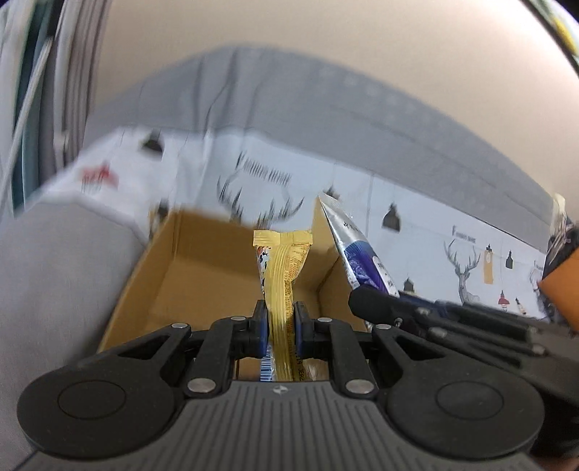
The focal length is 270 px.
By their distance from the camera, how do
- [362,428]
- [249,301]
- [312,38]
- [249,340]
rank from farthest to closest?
[312,38], [249,301], [249,340], [362,428]

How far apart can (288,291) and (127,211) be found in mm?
297

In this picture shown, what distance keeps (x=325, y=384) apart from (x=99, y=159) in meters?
0.48

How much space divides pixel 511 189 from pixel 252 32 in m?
0.99

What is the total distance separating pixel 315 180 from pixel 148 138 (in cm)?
35.8

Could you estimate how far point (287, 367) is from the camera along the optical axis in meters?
0.12

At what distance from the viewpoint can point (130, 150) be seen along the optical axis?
415 millimetres

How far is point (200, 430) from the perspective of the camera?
44mm

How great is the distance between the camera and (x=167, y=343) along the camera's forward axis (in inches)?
3.09

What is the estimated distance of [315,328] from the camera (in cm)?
10.5

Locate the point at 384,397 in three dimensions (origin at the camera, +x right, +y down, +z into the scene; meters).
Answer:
(0.024, 0.038, 0.055)

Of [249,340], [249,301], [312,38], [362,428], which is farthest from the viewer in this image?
[312,38]

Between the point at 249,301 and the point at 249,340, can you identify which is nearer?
the point at 249,340

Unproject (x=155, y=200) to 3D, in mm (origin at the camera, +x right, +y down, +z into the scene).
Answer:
(-206, -65, 389)

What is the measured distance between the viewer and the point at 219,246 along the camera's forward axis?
0.43m

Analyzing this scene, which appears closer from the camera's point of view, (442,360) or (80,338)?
(442,360)

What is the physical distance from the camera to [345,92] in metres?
0.56

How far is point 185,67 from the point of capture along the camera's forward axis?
0.51m

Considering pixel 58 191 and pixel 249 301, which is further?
pixel 249 301

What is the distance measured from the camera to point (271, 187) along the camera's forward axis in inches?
20.90

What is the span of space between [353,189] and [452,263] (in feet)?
1.20

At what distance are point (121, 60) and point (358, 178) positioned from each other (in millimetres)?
816

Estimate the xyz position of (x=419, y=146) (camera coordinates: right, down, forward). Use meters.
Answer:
(0.355, -0.249, 0.607)
